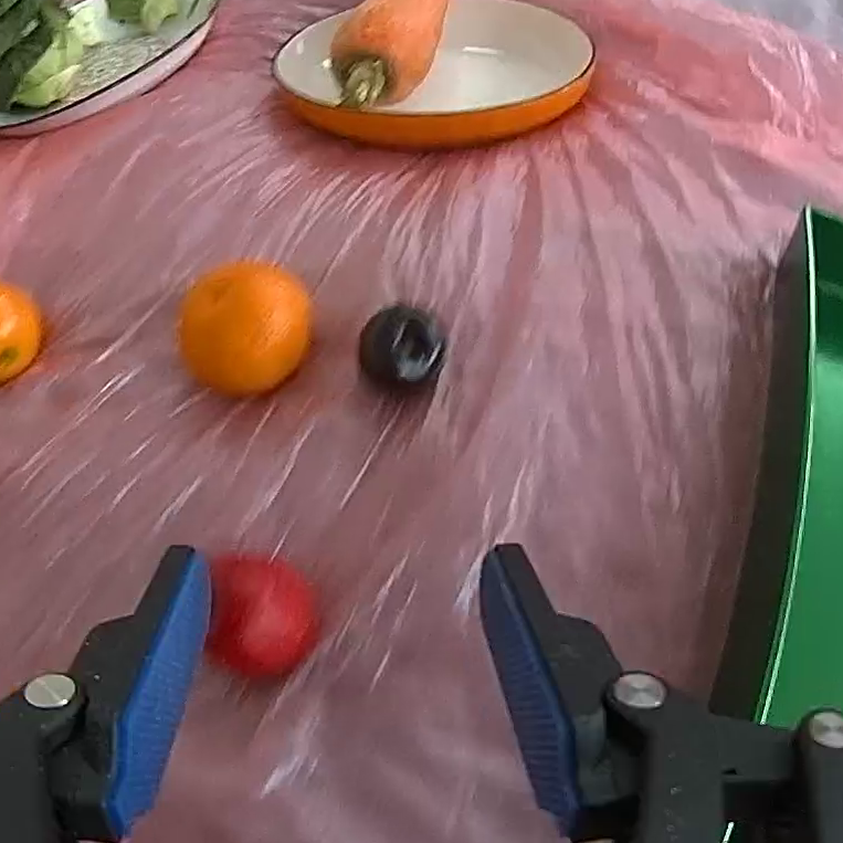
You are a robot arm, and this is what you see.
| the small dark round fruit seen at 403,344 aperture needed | 1.0 inches |
